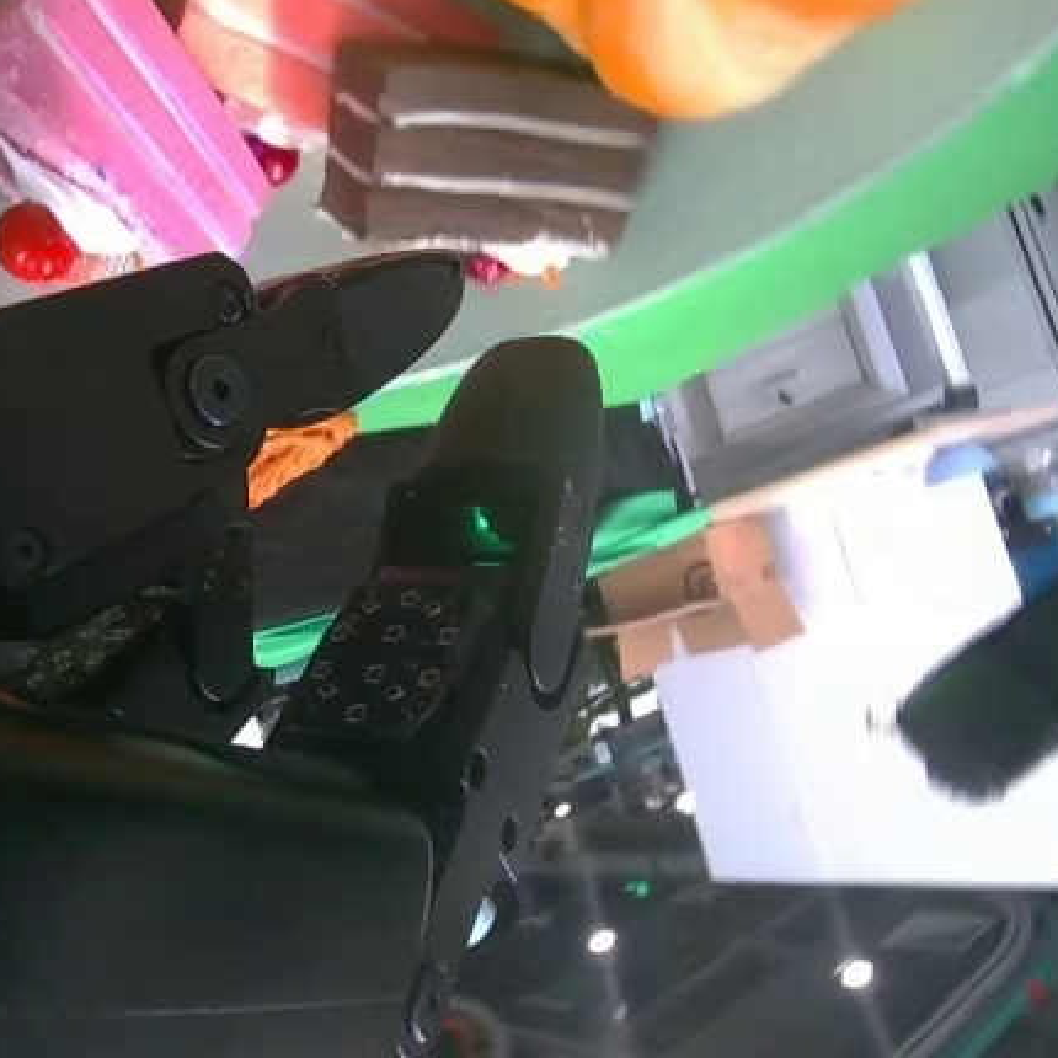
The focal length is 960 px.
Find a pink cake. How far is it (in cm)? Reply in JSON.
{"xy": [52, 109], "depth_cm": 15.0}
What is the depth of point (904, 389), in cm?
206.7
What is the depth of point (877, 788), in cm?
256.2
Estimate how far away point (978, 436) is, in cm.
208.1
